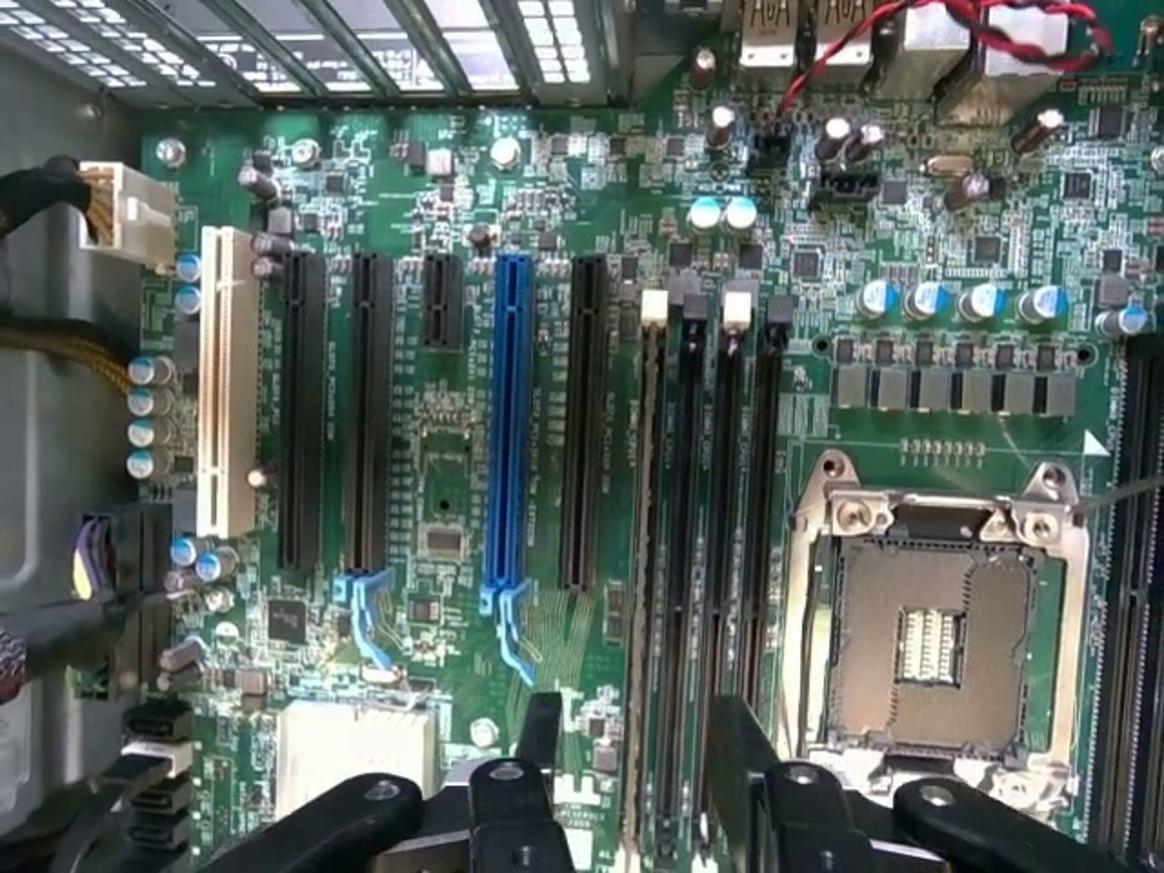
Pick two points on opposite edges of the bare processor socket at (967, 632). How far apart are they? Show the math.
Real size ≈ 7.8 cm
Endpoints: (787, 616), (1082, 643)
Size in pixels = √((1082 − 787)² + (643 − 616)²) = 296 px
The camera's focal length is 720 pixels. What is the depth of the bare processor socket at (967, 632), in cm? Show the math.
Depth = focal length × real size ÷ size in pixels = 720 × 7.8 ÷ 296 = 19.0 cm
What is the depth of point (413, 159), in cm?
20.2
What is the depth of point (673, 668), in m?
0.20
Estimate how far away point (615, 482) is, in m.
0.20
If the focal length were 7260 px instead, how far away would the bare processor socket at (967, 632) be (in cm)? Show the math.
Depth = focal length × real size ÷ size in pixels = 7260 × 7.8 ÷ 296 = 191.3 cm
